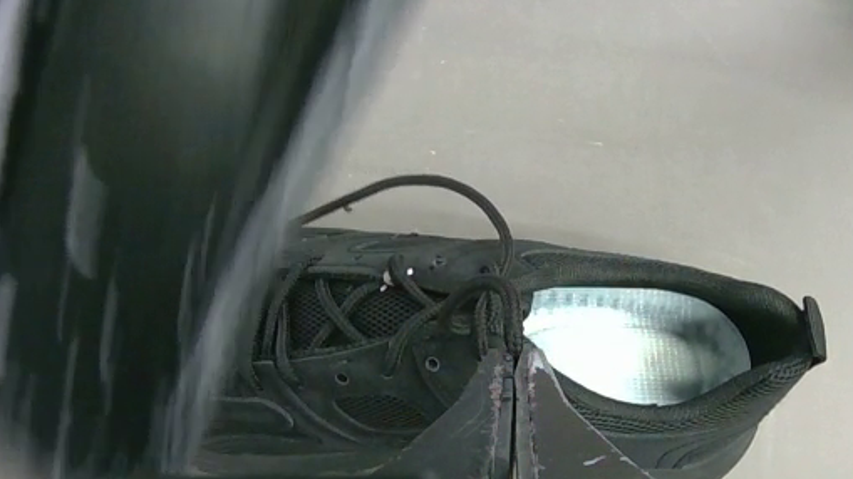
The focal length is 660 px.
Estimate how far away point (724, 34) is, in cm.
40.0
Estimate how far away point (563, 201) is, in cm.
33.9
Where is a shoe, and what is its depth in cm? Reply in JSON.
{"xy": [672, 355], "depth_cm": 26.2}
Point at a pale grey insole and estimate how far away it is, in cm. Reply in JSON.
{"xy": [639, 347], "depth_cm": 26.1}
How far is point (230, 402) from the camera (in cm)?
21.4
